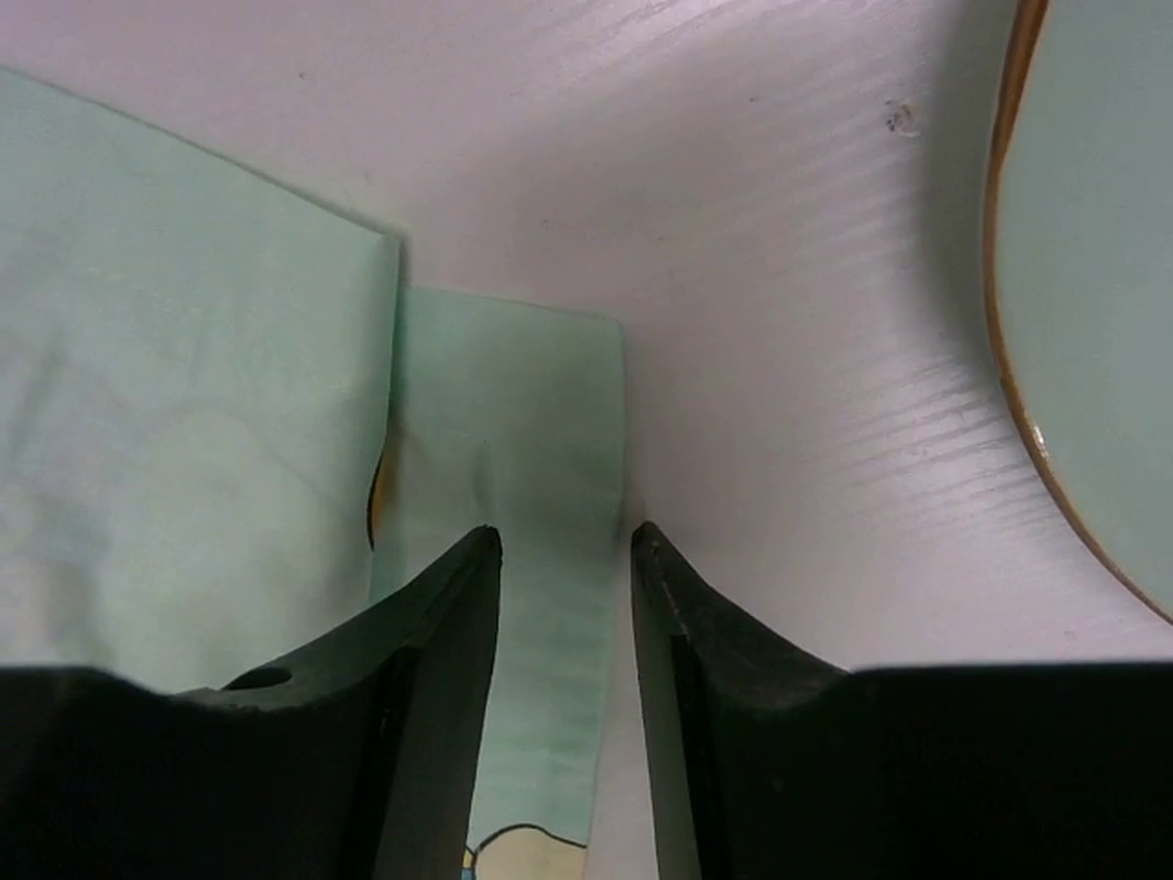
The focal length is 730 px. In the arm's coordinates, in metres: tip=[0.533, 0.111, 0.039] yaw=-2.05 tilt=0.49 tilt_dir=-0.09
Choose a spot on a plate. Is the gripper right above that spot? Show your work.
Plate: at (1100, 275)
Where the gripper would land: (569, 529)
Error right in the picture ≈ 0.089 m
Error up in the picture ≈ 0.055 m
Picture right, in the arm's axes = (cos(yaw), sin(yaw)) = (cos(-2.05), sin(-2.05)) = (-0.461, -0.887)
Picture up, in the arm's axes = (-sin(yaw), cos(yaw)) = (0.887, -0.461)
Move = error right × picture right + error up × picture up = 0.089 × (-0.461, -0.887) + 0.055 × (0.887, -0.461) = (0.008, -0.104) m
New position = tip + move = (0.533, 0.111) + (0.008, -0.104) = (0.541, 0.007) m
Length of the move = √(0.008² + (-0.104)²) = 0.104 m
Lined up (within 0.02 m)? 0.104 ≥ 0.02, so no
